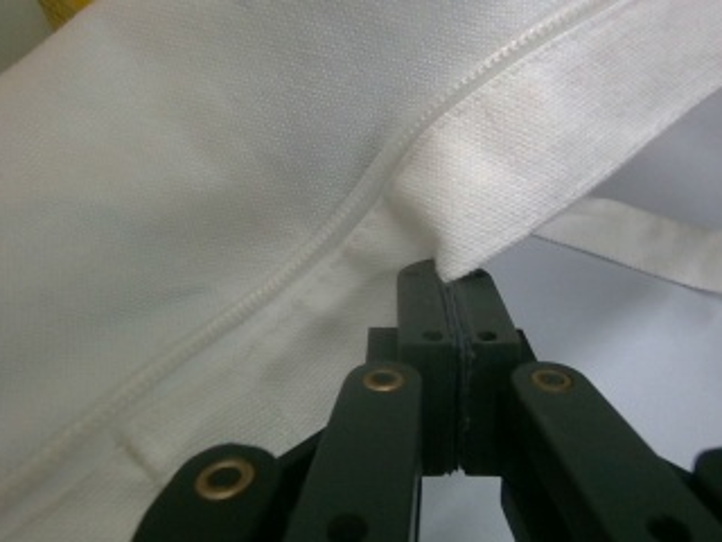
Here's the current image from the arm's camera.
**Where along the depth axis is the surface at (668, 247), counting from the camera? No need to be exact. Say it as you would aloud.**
Eighteen centimetres

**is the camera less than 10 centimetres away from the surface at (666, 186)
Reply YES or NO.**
NO

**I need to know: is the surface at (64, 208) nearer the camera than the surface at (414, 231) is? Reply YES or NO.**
NO

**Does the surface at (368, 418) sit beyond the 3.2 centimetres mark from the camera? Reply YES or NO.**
YES

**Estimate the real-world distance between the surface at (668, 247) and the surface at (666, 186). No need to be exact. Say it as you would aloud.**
Five centimetres

